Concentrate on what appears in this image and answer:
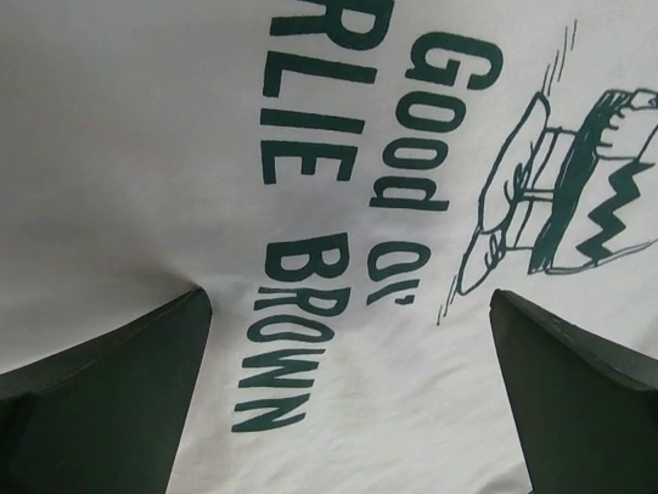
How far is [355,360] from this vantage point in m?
0.186

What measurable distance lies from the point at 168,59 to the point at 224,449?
15.0 centimetres

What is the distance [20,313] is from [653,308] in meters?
0.277

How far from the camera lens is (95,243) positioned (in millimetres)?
127

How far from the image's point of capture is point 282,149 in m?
0.126

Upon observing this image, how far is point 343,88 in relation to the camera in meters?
0.121

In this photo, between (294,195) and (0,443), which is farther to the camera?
(294,195)

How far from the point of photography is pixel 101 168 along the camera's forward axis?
116mm

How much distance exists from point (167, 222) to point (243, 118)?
0.035m

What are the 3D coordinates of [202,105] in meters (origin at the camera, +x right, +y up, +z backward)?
(-0.031, 0.034, -0.114)

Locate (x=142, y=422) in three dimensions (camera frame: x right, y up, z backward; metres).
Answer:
(-0.041, -0.039, -0.105)

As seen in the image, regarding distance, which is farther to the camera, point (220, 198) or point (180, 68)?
point (220, 198)

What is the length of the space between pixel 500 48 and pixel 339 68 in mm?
46

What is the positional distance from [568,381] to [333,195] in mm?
78

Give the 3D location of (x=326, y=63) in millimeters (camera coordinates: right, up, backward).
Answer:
(-1, 45, -116)

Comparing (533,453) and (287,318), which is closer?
(533,453)

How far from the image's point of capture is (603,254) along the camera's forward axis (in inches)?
7.76

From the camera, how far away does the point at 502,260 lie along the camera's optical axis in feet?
0.587

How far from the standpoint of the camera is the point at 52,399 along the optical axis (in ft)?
0.244

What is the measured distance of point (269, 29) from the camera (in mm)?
108

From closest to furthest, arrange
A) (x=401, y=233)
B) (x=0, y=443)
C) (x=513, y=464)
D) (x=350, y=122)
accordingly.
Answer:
(x=0, y=443) → (x=350, y=122) → (x=401, y=233) → (x=513, y=464)

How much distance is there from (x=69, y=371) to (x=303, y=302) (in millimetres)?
83

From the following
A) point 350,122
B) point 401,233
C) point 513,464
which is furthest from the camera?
point 513,464
